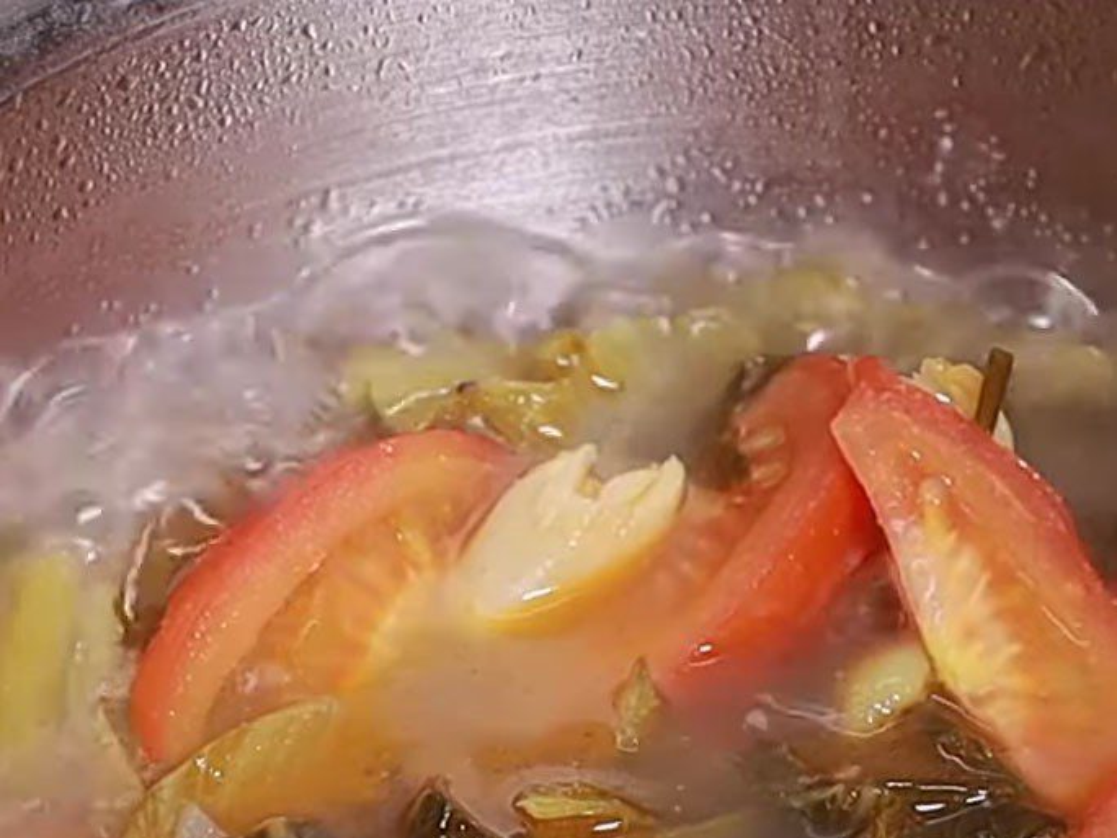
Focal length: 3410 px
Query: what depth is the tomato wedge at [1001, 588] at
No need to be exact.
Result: About 38 centimeters
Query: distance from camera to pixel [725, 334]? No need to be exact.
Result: About 42 centimeters
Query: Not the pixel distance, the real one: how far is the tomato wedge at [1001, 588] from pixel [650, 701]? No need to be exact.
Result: About 4 centimeters
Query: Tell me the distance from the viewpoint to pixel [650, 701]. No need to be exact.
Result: About 37 centimeters
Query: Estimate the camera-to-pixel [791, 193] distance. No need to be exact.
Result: About 43 centimeters
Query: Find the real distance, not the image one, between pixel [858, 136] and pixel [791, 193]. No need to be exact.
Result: About 1 centimeter
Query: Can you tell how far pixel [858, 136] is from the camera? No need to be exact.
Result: About 43 centimeters
